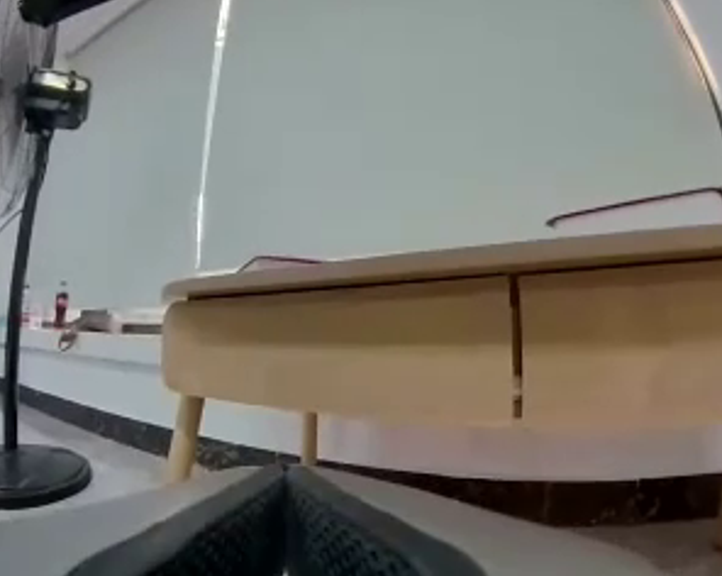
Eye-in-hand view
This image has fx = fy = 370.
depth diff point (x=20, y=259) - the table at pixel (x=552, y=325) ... 16 inches
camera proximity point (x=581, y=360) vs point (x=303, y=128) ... point (x=581, y=360)
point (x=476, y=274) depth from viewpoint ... 11 inches
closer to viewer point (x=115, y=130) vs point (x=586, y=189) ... point (x=586, y=189)
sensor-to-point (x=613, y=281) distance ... 10 inches
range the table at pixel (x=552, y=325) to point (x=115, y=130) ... 85 inches
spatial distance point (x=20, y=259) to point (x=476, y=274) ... 40 inches
